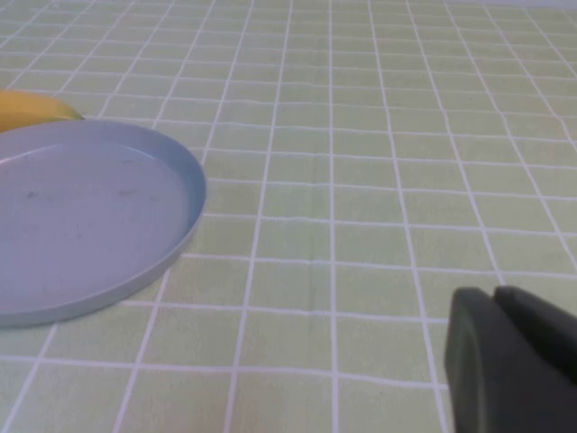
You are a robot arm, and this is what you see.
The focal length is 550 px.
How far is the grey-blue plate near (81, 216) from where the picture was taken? Roughly 14.3 inches.
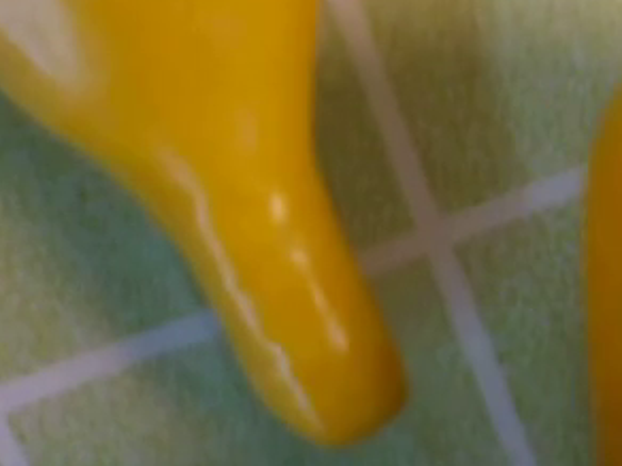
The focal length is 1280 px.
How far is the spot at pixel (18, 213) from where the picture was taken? Roughly 5.0 inches.
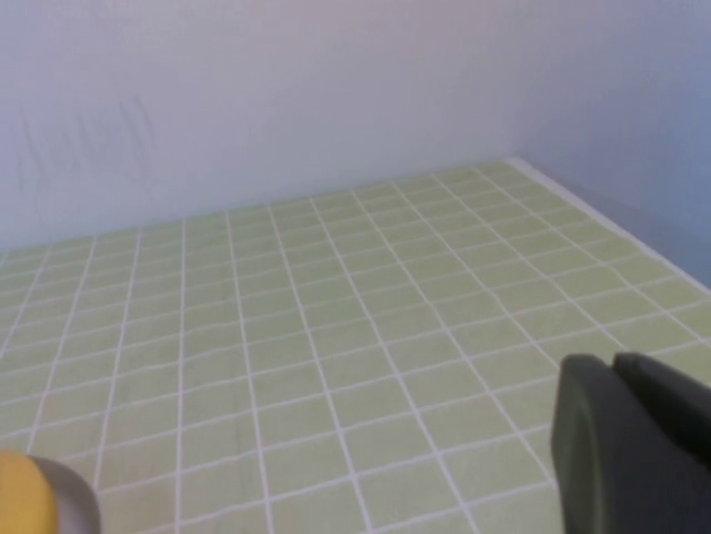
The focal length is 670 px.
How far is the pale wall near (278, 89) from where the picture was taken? Roughly 31.0 inches.
